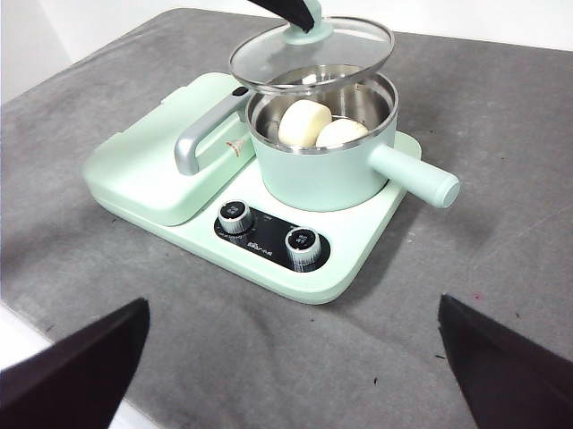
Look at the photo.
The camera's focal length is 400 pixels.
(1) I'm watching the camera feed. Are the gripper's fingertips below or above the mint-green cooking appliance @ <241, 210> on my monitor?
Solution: Below.
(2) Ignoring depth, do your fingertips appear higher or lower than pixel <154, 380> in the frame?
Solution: Higher.
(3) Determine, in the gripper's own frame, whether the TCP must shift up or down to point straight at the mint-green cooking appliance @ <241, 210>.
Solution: Down.
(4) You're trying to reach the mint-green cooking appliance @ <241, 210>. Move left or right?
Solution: Left.
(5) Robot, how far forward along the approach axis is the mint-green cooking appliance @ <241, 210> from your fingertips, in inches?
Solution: 11.2 inches.
